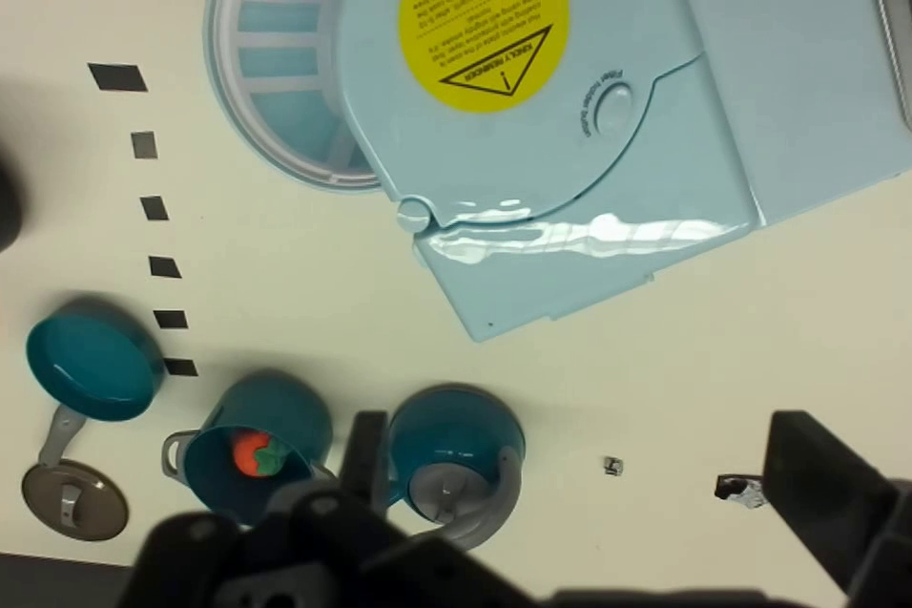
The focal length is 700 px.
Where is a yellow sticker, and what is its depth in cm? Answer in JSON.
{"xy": [484, 46], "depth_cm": 27.5}
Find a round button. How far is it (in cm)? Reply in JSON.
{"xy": [614, 106], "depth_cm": 27.9}
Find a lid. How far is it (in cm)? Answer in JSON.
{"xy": [72, 497], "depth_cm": 71.9}
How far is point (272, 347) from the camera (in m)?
0.608
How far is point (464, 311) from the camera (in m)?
0.335
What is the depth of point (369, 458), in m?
0.134
